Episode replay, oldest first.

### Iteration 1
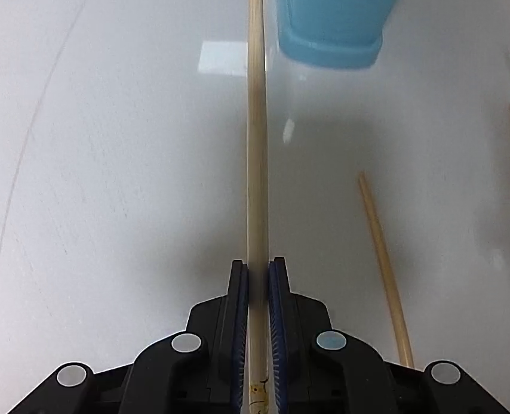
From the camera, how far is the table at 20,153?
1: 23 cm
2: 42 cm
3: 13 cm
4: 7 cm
1
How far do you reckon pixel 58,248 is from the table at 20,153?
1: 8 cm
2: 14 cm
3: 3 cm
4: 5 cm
1
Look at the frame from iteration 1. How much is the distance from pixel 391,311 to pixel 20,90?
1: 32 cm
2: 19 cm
1
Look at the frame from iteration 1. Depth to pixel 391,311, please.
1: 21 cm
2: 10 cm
1

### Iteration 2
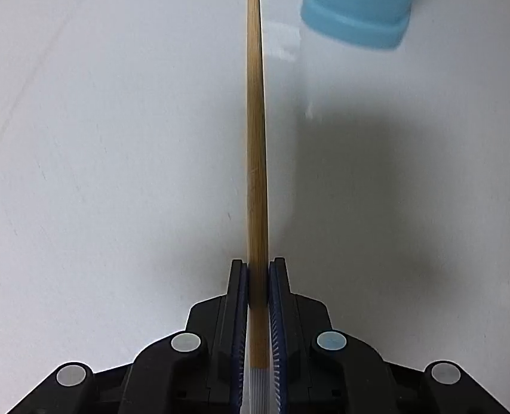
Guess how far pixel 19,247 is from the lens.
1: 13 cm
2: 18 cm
2
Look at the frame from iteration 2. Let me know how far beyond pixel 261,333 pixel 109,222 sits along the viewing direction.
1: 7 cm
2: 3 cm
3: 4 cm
1

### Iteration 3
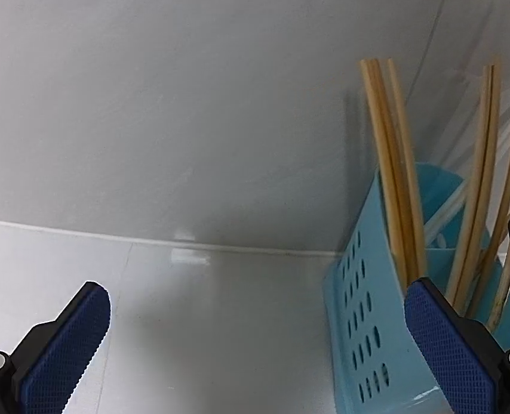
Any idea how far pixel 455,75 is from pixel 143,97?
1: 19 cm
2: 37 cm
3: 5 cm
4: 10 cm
1
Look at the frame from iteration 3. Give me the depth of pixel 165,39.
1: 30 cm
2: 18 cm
2
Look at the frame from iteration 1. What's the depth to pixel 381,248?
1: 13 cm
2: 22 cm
2
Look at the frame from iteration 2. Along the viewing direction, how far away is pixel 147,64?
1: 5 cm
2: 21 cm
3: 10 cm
2
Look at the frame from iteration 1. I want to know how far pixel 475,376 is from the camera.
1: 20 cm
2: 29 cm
1
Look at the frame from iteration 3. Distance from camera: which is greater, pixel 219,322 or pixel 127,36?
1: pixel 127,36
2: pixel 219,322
2
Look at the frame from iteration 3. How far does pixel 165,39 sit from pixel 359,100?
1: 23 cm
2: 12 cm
2
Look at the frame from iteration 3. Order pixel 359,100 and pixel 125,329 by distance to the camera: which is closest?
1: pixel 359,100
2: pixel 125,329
1
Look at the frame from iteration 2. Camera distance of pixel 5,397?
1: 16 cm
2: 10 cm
1
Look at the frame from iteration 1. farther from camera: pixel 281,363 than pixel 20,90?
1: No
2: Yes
1
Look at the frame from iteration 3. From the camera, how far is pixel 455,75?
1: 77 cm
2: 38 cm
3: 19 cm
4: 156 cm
3
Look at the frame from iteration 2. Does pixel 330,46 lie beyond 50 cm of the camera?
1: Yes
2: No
2
